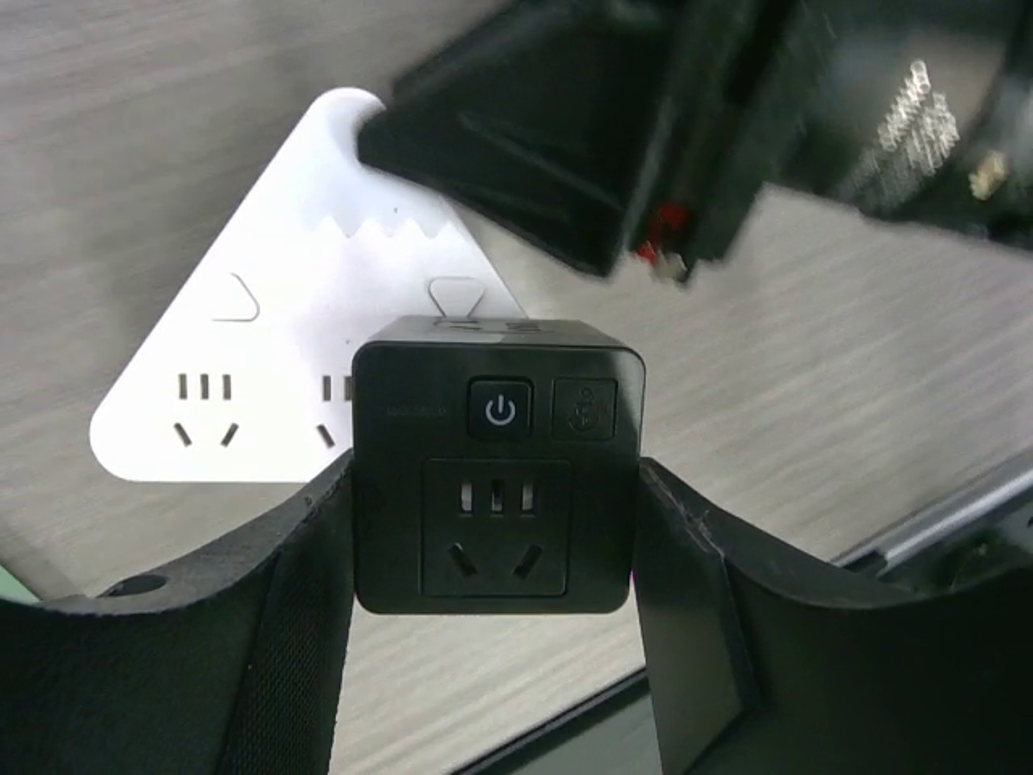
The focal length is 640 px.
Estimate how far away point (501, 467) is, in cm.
12.6
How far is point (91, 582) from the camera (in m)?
0.23
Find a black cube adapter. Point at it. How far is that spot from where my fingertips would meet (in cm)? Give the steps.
Where the fingertips would meet: pixel (503, 468), depth ≈ 14.9 cm
Black cube adapter: pixel (496, 428), depth ≈ 12.5 cm
Ahead = object depth − fingertip depth = 12.5 − 14.9 = -2.4 cm
Right of the fingertips ≈ -0.1 cm
Down from the fingertips ≈ -1.1 cm
Straight-line distance = √(ahead² + right² + down²) = √((-2.4)² + (-0.1)² + (-1.1)²) = 2.6 cm
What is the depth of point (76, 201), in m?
0.20
